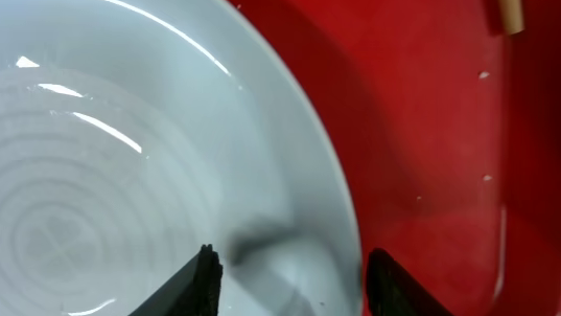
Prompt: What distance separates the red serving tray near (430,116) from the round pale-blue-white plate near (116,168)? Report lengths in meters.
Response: Approximately 0.101 m

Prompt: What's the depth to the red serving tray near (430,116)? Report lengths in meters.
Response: Approximately 0.101 m

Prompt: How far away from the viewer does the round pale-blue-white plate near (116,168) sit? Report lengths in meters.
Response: Approximately 0.113 m

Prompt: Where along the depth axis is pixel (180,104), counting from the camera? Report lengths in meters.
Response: Approximately 0.105 m

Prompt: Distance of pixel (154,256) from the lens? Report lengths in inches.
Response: Approximately 4.7 in

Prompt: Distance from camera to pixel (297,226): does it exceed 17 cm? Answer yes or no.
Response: No

